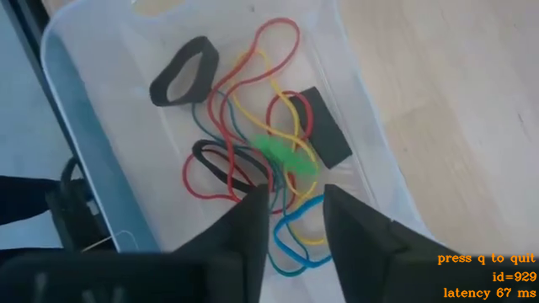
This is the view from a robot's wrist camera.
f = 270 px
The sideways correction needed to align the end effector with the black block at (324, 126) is 27 mm right.
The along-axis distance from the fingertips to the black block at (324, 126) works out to 85 mm.
